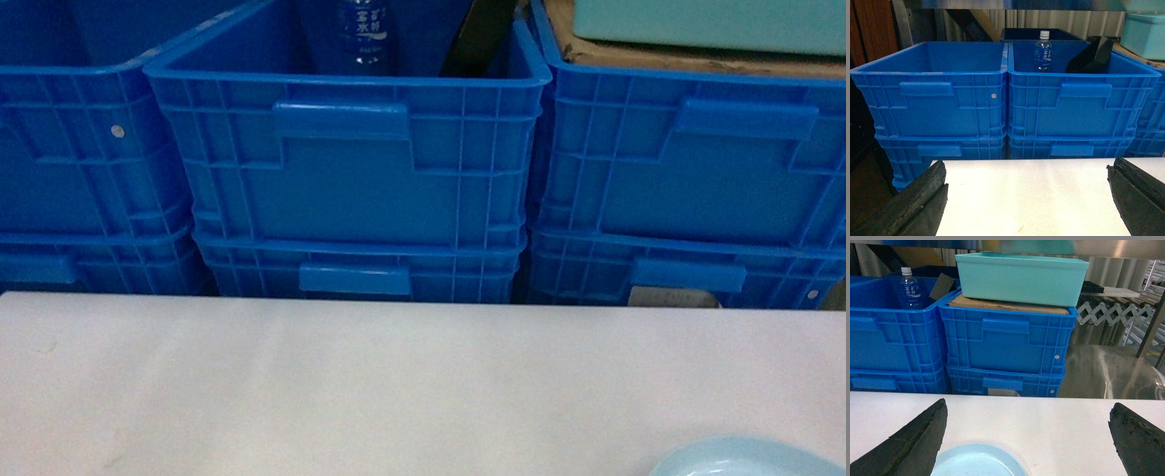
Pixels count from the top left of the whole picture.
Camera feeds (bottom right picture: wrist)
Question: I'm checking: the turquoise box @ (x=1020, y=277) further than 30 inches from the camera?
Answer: No

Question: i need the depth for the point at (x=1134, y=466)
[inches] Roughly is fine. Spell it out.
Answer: Three inches

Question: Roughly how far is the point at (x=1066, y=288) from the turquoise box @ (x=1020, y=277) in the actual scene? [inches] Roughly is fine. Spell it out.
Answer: Four inches

